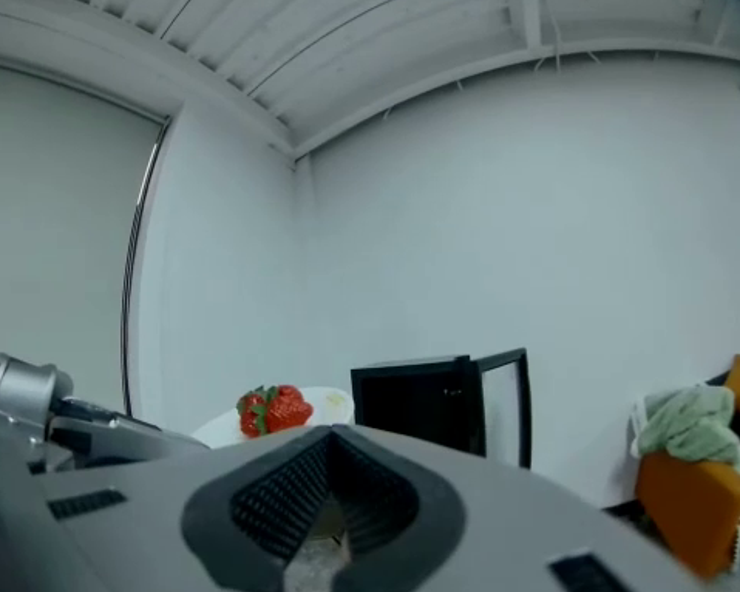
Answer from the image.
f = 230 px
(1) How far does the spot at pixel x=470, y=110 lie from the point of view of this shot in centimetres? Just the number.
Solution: 138
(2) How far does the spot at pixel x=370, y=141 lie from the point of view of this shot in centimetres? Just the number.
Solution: 167
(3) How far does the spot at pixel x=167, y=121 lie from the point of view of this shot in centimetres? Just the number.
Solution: 95
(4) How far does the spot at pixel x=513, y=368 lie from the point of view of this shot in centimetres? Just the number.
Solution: 81
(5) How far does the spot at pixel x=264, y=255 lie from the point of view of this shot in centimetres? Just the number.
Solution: 138
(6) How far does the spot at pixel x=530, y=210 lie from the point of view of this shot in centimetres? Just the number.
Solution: 118
